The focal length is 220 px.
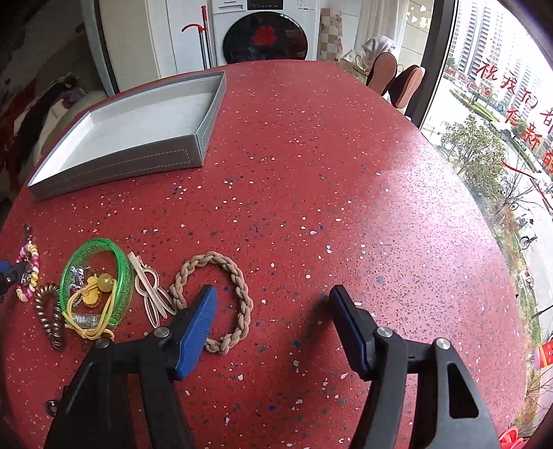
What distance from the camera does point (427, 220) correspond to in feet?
0.518

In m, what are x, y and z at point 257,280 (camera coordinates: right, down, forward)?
(-0.011, 0.034, 0.128)

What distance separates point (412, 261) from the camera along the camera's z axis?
13.6 centimetres

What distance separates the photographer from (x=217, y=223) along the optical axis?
0.499 feet

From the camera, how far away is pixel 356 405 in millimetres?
84

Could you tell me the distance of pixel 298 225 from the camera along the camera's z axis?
0.499 feet

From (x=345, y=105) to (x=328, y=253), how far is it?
24.8 centimetres

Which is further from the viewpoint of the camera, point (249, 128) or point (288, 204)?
point (249, 128)

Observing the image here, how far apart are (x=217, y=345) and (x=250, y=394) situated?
0.034m

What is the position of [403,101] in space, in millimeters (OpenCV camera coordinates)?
(567, -557, 736)

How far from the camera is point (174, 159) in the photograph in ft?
0.571

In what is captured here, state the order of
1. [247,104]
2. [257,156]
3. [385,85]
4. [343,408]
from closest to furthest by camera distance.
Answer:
[343,408] → [257,156] → [247,104] → [385,85]

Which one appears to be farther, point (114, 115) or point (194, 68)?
point (194, 68)

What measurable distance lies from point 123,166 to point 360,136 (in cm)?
25.6

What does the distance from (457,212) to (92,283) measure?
0.327 metres

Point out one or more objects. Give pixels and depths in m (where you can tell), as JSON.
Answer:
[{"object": "beige clip", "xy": [151, 293], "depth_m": 0.118}, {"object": "beige braided bracelet", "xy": [221, 258]}, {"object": "brown spiral hair tie", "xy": [48, 315]}, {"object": "grey tray", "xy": [137, 162], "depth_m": 0.168}, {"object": "green bangle", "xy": [119, 262]}]

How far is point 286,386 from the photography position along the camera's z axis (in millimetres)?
93

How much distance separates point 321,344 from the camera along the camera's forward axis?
10.7 centimetres
